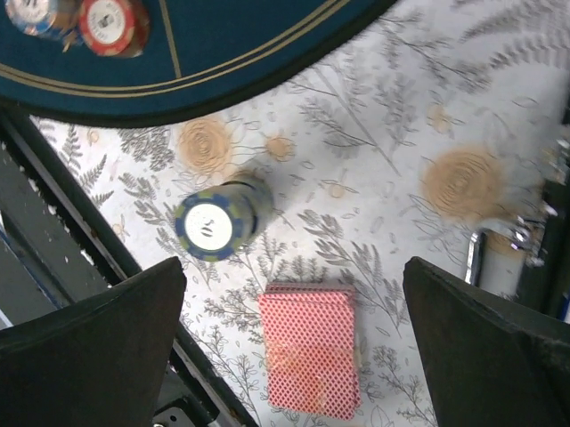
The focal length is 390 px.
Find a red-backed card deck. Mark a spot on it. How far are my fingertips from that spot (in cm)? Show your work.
Where the fingertips would meet: pixel (292, 265), depth ≈ 14.9 cm
Red-backed card deck: pixel (305, 309), depth ≈ 26.0 cm
Forward = object depth − fingertip depth = 26.0 − 14.9 = 11.1 cm
Right of the fingertips ≈ 0.8 cm
Down from the fingertips ≈ 4.3 cm
Total distance = √(forward² + right² + down²) = √(11.1² + 0.8² + 4.3²) = 11.9 cm
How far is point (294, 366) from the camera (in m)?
0.273
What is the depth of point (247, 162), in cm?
26.7
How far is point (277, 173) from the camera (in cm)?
26.3
